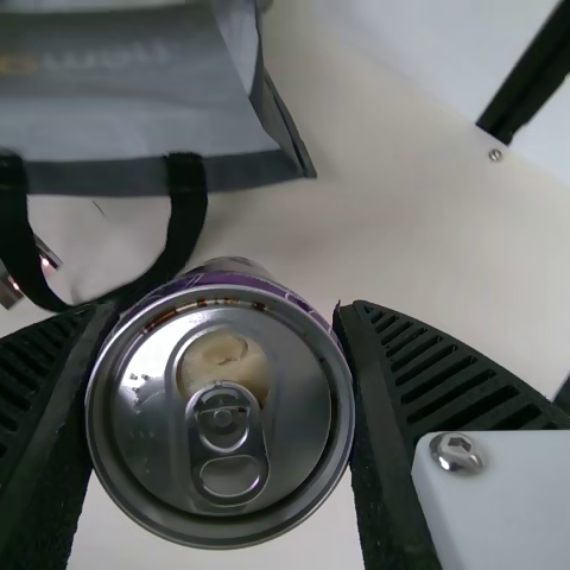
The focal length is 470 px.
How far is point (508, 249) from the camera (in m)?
0.425
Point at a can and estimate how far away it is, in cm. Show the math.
Position in the image: (220, 400)
Opposite edges: (154, 291), (284, 531)
Span in the image = sqrt((284 - 154)^2 + (531 - 291)^2) = 273 px
Actual span ≈ 5.6 cm
Depth = focal length * actual span / span in the image = 470 * 5.6 / 273 = 9.6 cm
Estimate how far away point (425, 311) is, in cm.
40.2
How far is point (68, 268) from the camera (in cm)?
40.2
